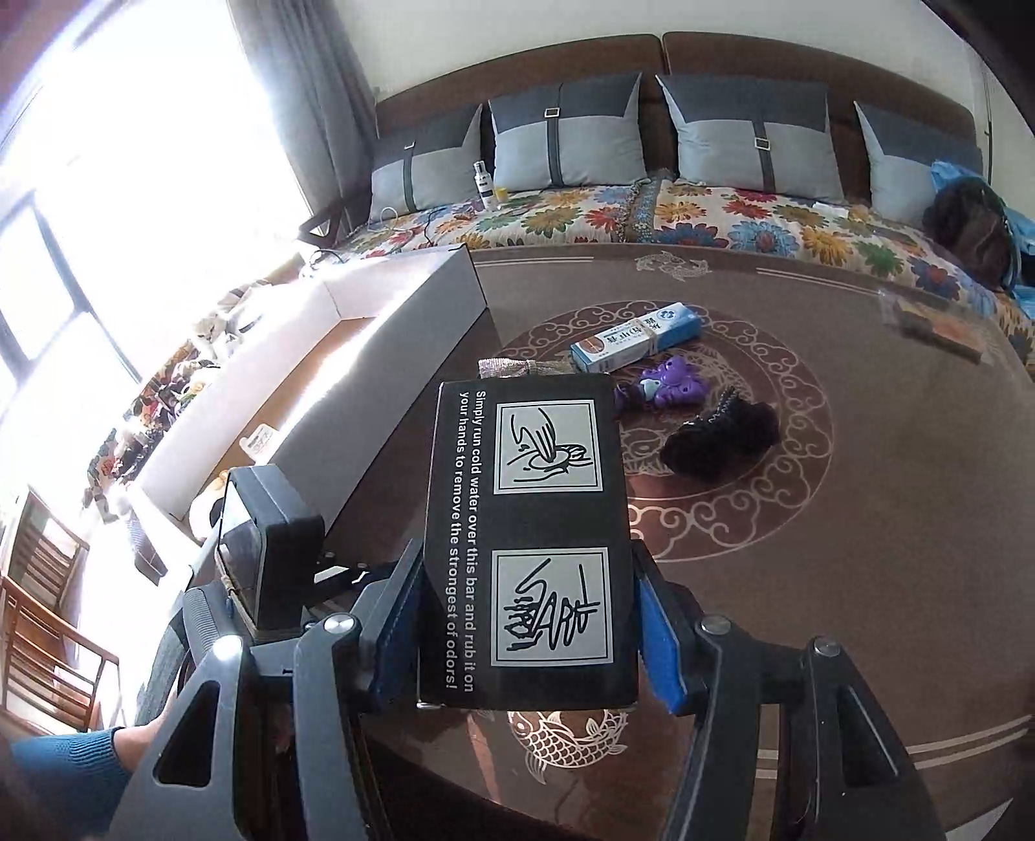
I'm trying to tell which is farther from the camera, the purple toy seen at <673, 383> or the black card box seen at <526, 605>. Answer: Farther: the purple toy
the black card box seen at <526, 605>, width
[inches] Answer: 2.2 inches or so.
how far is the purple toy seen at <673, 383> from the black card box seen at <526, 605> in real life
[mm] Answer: Looks like 288 millimeters.
